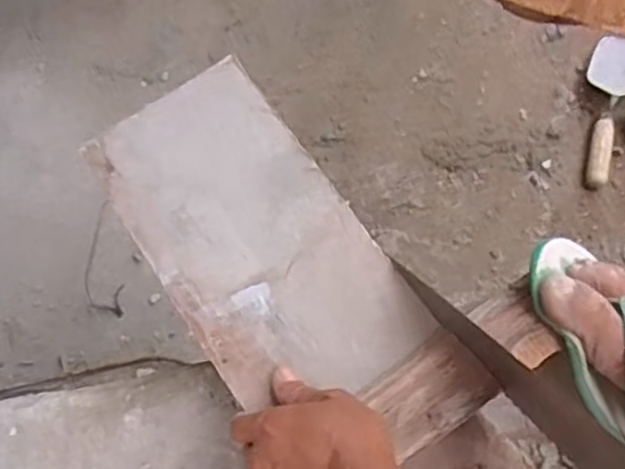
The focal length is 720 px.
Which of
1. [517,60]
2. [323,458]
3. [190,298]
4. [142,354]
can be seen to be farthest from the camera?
[517,60]

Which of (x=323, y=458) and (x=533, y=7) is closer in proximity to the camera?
(x=323, y=458)

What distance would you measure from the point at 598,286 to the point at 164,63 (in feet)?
2.77

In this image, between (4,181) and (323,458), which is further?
(4,181)

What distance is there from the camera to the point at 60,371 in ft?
3.38

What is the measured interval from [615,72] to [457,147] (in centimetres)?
27.3

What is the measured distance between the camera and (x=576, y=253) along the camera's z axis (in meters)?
0.53

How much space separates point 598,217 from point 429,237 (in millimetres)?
258

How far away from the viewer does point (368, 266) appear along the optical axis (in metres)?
0.54

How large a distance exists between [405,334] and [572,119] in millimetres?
742

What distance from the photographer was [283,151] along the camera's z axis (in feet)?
1.83

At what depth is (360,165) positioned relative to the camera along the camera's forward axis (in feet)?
3.69

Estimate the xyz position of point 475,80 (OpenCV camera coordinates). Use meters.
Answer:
(0.264, -0.249, 1.159)

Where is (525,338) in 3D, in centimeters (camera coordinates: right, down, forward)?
(14.6, 7.1, 49.4)

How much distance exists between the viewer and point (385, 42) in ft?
3.86

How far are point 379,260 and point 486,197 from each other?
0.61 meters

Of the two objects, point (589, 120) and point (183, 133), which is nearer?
point (183, 133)

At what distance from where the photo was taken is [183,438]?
0.56 metres

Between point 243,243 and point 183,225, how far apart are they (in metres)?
0.05

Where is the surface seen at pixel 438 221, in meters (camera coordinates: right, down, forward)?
(0.193, -0.020, 1.098)

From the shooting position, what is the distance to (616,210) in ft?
3.58

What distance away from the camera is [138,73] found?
1.15 m

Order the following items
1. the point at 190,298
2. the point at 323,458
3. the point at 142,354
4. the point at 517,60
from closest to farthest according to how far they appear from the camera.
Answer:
the point at 323,458
the point at 190,298
the point at 142,354
the point at 517,60
